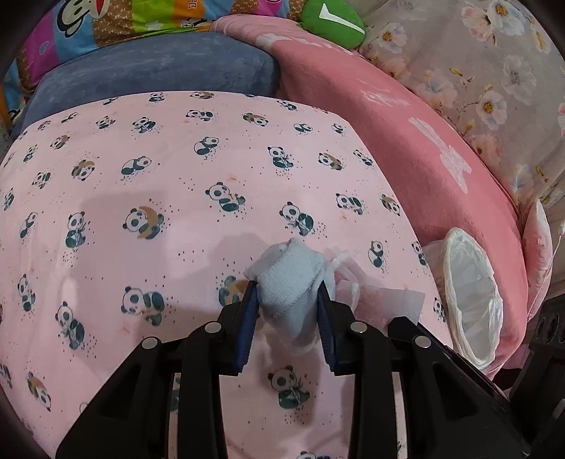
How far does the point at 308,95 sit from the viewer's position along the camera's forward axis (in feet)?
1.55

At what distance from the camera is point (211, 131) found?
0.22 meters

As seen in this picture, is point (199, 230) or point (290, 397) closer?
point (290, 397)

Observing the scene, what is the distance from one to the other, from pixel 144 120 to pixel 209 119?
8.7cm

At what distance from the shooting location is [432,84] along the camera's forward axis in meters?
0.65

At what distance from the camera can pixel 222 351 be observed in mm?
67

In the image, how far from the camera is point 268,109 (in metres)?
0.29

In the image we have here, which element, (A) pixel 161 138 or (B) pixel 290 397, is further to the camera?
(A) pixel 161 138

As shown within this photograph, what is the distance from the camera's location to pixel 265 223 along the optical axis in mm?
188

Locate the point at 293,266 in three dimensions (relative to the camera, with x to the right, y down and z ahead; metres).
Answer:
(0.003, 0.018, 0.108)

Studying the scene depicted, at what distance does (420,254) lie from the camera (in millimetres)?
245

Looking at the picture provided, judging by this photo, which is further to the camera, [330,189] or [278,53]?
[278,53]

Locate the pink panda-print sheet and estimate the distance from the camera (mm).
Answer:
[141, 184], 162 mm

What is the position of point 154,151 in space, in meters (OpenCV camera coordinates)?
(-0.137, -0.082, 0.184)

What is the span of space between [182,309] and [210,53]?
0.59m

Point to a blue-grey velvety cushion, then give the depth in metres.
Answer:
(159, 67), 0.303 metres

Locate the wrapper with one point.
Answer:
(374, 296)

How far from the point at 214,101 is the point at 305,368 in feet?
1.09

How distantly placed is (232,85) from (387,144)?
416mm

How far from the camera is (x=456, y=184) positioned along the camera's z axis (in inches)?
13.16
